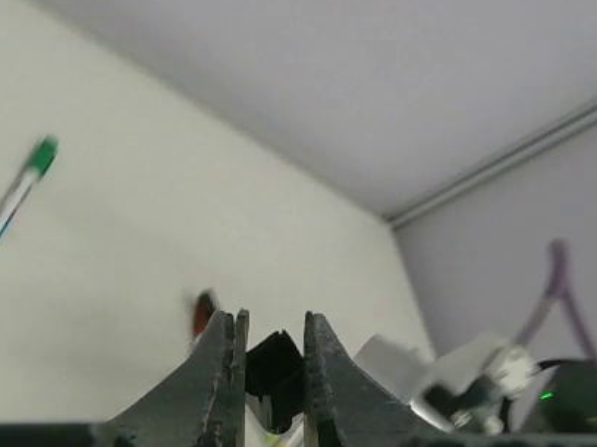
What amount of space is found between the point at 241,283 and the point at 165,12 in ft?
0.945

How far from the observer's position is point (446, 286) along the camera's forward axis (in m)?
0.965

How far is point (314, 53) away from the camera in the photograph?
0.690 m

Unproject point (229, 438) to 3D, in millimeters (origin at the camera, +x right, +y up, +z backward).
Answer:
(-11, -35, -92)

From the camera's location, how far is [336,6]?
0.640m

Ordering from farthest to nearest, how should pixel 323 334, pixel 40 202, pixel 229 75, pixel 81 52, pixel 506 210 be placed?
pixel 506 210
pixel 229 75
pixel 81 52
pixel 40 202
pixel 323 334

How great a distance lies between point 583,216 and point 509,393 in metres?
0.726

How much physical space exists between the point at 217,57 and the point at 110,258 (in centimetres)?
31.0

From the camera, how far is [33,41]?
49.6 cm

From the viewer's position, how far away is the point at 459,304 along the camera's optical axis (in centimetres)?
94.2

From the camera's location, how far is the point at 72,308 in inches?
15.31

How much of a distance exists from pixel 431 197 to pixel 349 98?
31.2cm

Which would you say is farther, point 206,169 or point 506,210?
point 506,210

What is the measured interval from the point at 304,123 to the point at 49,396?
52.9 cm

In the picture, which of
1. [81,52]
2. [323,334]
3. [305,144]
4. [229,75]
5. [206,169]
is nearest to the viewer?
[323,334]

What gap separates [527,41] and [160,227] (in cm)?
54.1

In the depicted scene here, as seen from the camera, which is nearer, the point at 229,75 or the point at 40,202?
the point at 40,202

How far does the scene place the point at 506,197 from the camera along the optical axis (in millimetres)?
952

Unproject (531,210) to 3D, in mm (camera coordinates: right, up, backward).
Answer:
(368, 20, -921)

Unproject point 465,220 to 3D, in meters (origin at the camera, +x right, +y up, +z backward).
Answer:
(0.282, 0.004, -0.982)

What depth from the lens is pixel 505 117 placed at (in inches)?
34.71

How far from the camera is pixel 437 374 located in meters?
0.231

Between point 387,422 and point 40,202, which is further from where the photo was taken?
point 40,202
